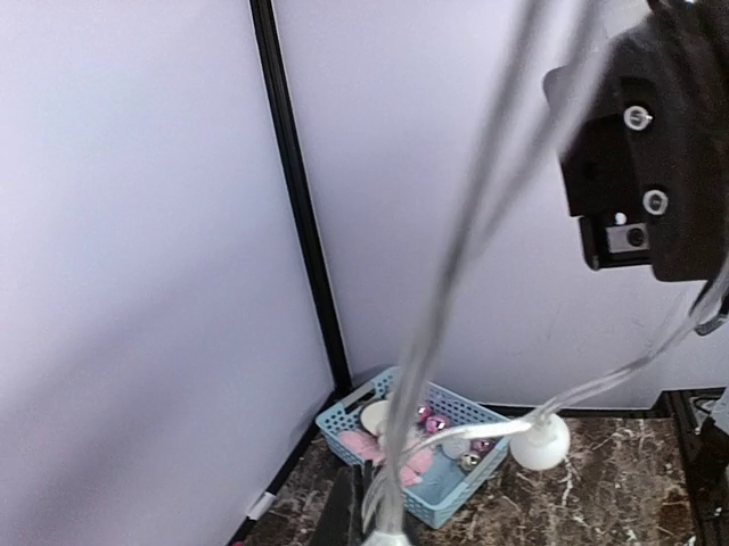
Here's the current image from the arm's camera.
The point at (85, 414) has a depth from the camera of 0.35 m.
A straight line from the point at (149, 331) to the point at (85, 414) would be 0.14 m long.
The segment joining the point at (676, 217) and the point at (537, 514) has a length of 0.59 m.
The point at (291, 352) sits deeper in the scene than the point at (160, 79), by 0.30 m.
The actual distance between the point at (160, 79) and the point at (291, 352) is close to 0.53 m.
The point at (623, 405) appears at a camera distance of 0.66 m.
